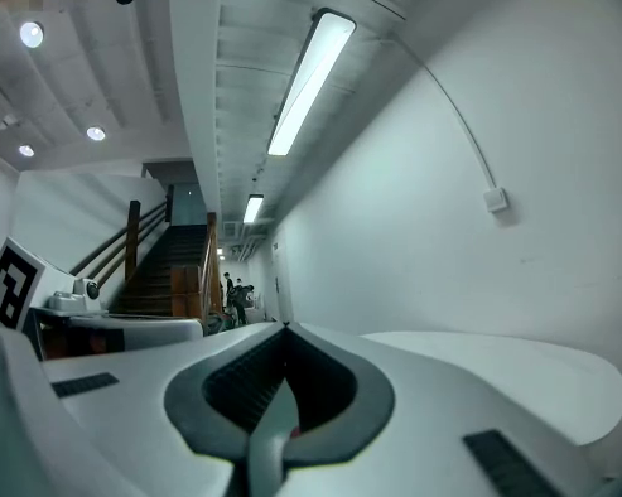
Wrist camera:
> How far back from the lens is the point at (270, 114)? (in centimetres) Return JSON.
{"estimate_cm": 143.8}
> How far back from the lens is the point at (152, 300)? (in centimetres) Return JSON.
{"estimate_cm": 191.4}
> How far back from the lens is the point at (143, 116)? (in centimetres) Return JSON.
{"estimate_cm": 249.8}
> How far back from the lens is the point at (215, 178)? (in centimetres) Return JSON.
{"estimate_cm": 204.7}
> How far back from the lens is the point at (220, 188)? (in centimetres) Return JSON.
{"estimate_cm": 263.4}
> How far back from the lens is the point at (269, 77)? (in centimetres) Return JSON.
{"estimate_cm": 105.8}
